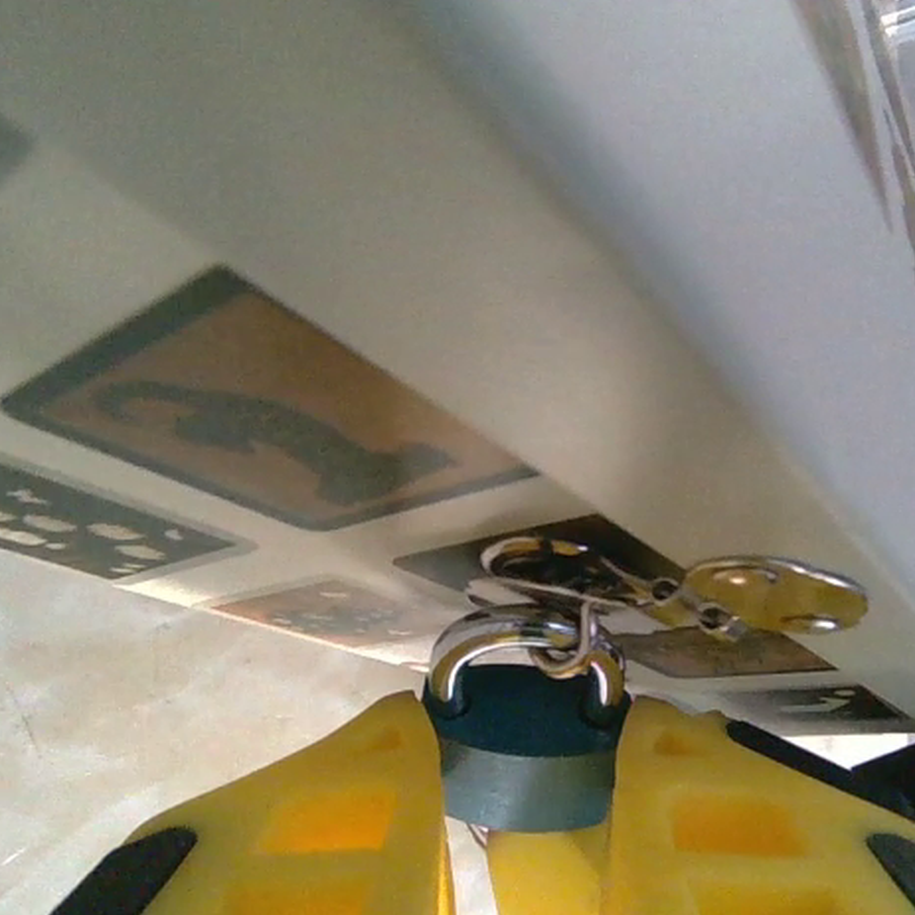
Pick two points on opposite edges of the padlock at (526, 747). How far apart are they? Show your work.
Physical span ≈ 2.7 cm
Edge pixels: (526, 609), (526, 831)
Span in pixels = 831 - 609 = 222 px
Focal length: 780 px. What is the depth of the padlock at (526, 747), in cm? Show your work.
Distance from the camera = focal length · physical span / span in pixels = 780 · 2.7 / 222 = 9.5 cm
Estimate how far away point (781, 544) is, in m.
0.07
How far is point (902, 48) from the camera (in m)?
0.63
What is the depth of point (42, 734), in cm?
11.7
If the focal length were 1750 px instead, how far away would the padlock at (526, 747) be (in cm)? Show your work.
Distance from the camera = focal length · physical span / span in pixels = 1750 · 2.7 / 222 = 21.3 cm
